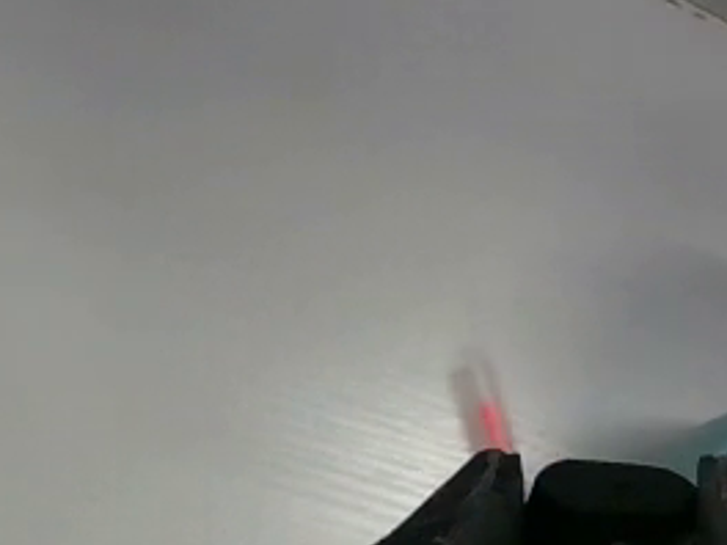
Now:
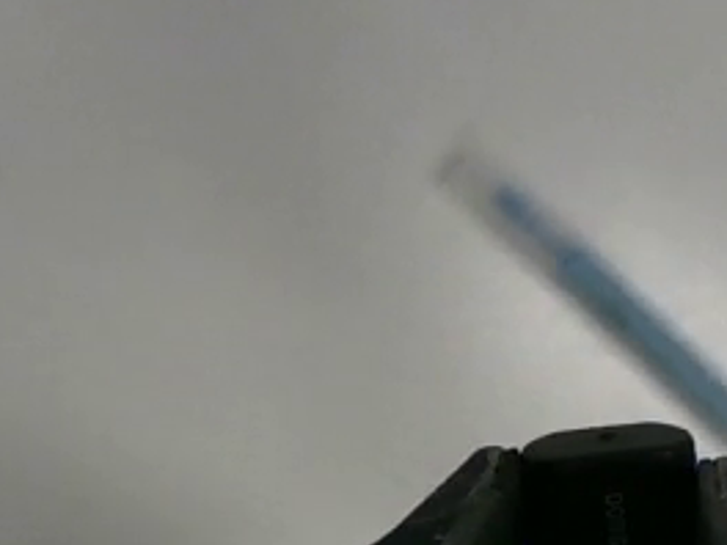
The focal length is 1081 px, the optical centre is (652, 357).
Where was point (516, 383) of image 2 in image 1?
out of view
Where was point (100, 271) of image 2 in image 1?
out of view
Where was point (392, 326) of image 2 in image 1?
out of view
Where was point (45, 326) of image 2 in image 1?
out of view
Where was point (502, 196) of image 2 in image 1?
out of view
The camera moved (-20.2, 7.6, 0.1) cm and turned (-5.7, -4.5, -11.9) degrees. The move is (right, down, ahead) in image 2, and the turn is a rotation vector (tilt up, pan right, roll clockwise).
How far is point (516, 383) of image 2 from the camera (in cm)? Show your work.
Match in image 1: out of view, so can't triangulate
Depth ≈ 28.7 cm
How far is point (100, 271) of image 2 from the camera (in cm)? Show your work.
Match in image 1: out of view, so can't triangulate
Depth ≈ 25.1 cm
